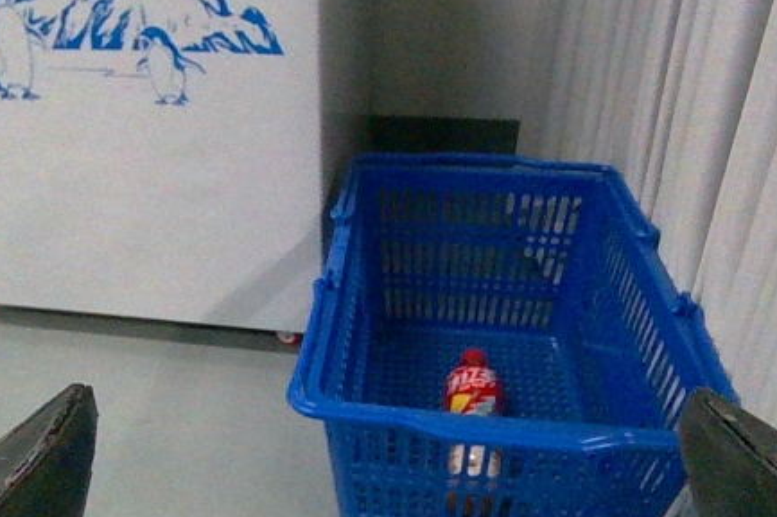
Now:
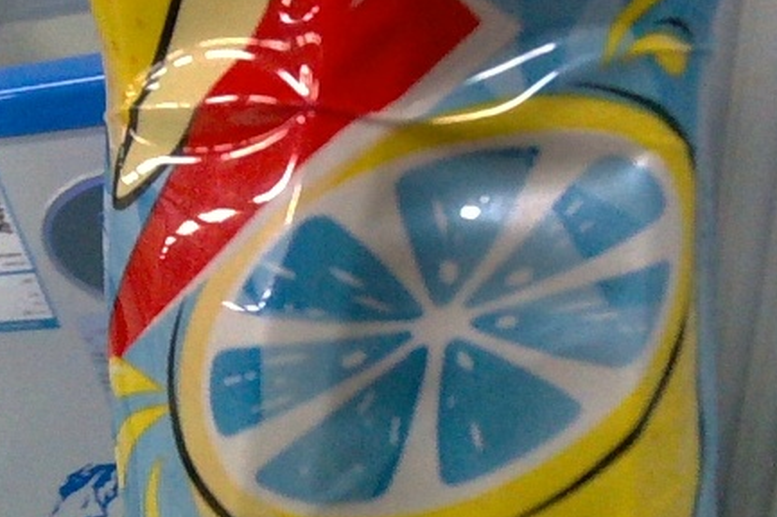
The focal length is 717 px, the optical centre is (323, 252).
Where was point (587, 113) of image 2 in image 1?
out of view
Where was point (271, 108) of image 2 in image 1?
out of view
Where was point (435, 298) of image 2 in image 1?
out of view
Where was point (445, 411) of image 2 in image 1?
out of view
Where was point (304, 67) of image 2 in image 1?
out of view
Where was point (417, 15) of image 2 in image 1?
out of view
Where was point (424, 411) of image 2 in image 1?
out of view
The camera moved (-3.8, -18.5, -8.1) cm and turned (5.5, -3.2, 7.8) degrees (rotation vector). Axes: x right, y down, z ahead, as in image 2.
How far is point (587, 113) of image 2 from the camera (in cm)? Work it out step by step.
In image 1: out of view, so can't triangulate
Depth by eye ≈ 6.5 cm
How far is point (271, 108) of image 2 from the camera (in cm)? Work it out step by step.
In image 1: out of view, so can't triangulate
Depth by eye ≈ 6.4 cm
